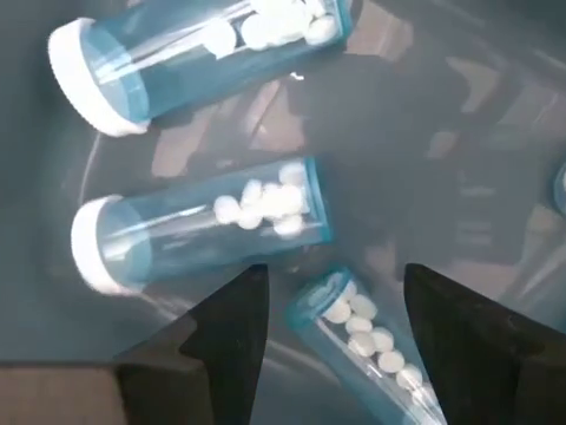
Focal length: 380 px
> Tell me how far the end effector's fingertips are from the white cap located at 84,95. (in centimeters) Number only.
7.8
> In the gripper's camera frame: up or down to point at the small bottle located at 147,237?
up
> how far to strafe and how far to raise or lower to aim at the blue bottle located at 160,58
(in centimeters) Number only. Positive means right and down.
(-4.3, -6.0)
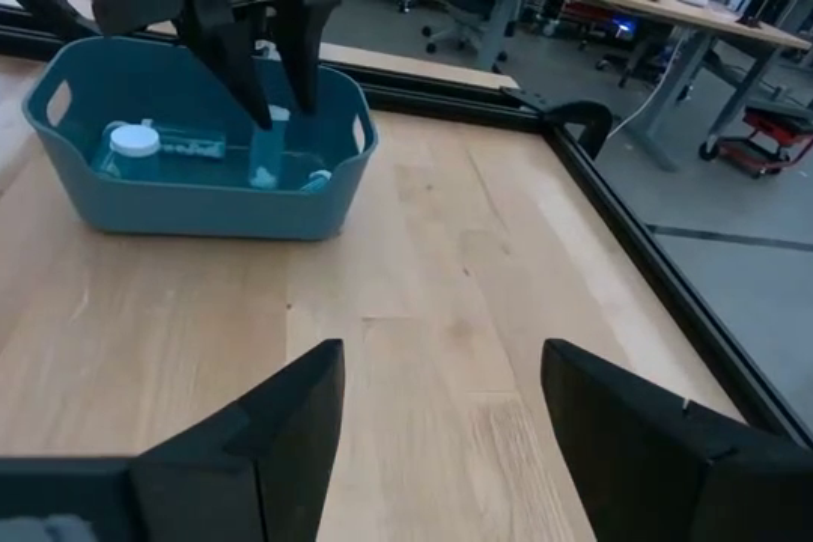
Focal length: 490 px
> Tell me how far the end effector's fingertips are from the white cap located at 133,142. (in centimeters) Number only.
26.6
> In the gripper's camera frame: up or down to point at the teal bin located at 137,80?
up
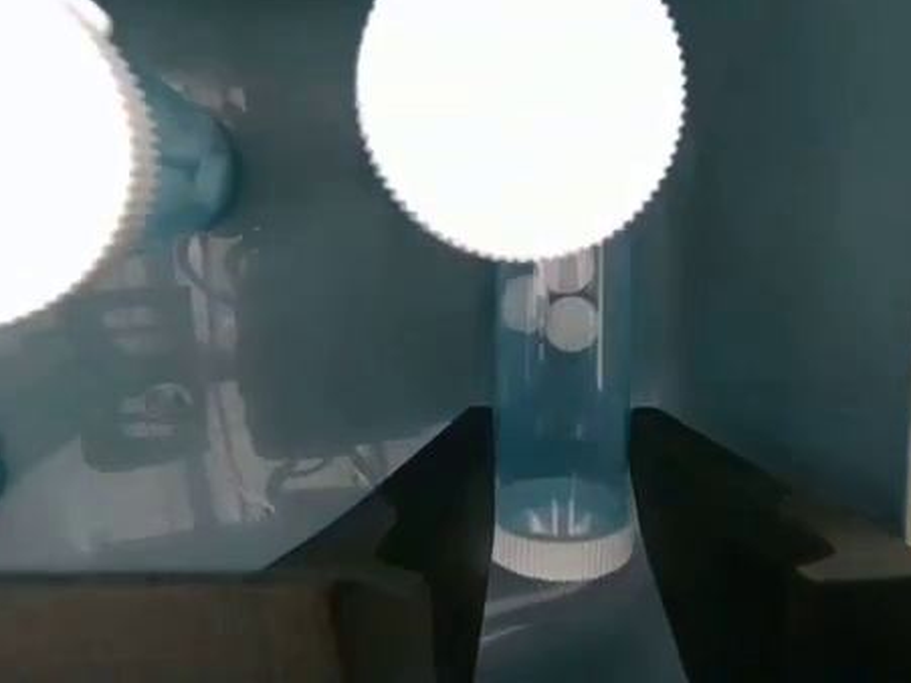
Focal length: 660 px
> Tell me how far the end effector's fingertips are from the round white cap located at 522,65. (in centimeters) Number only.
7.2
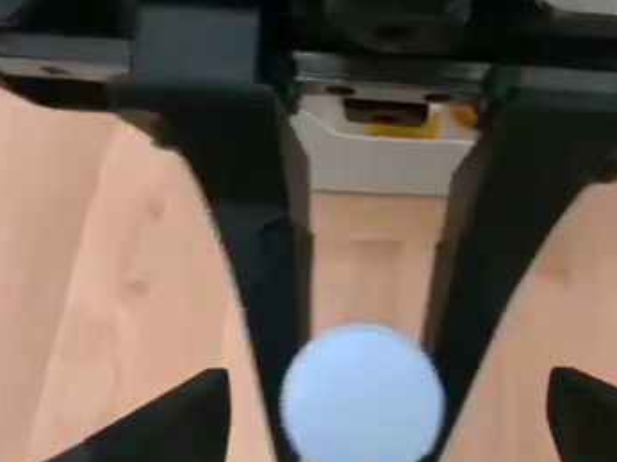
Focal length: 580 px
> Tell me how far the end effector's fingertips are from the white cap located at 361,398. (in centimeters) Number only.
1.6
